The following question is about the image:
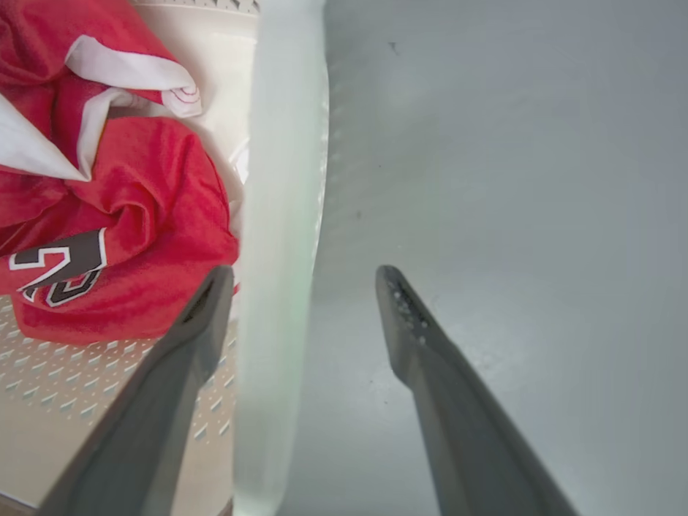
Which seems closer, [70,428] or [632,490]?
[70,428]

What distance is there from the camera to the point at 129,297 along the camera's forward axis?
0.676 feet

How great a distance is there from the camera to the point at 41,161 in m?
0.161

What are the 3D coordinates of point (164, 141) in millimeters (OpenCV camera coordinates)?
(-105, -68, 197)

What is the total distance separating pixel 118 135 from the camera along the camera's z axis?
0.186 metres

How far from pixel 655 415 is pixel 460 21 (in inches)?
10.45

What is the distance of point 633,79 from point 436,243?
123 millimetres

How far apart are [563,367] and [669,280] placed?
2.96 inches

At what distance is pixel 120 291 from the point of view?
0.667 feet

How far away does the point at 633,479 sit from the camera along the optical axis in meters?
0.262

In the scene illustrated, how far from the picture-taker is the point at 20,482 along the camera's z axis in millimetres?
134

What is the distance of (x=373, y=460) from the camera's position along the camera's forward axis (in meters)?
0.280

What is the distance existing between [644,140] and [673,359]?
0.434 feet

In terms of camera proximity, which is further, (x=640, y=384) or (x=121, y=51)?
(x=640, y=384)

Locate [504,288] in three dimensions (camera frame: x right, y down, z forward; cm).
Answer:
(9.5, 1.8, 22.9)

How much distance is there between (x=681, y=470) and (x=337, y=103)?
0.329 m

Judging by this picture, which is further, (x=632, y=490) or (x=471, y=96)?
(x=632, y=490)

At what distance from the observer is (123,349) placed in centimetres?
21.2

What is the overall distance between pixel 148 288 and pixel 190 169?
0.077 metres

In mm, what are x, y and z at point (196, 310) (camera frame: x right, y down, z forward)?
(-36, 13, 84)

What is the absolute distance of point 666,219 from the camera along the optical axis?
0.206m
